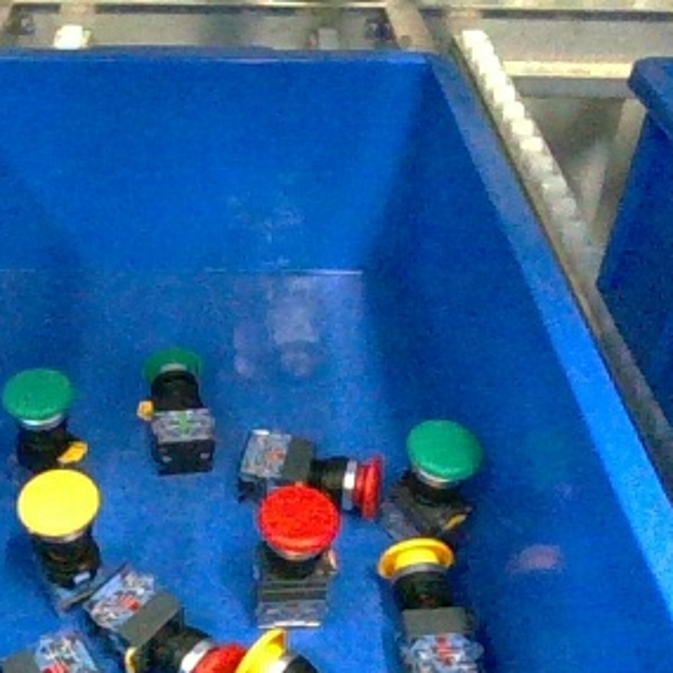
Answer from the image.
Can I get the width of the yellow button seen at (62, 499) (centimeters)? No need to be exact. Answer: ~4 cm
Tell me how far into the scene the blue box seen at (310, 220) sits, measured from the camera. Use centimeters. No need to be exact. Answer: ~72 cm
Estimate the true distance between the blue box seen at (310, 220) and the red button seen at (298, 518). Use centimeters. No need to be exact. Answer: ~33 cm
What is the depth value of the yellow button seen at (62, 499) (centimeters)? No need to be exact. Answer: ~46 cm
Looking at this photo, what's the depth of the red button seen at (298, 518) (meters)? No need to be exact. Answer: ~0.45 m
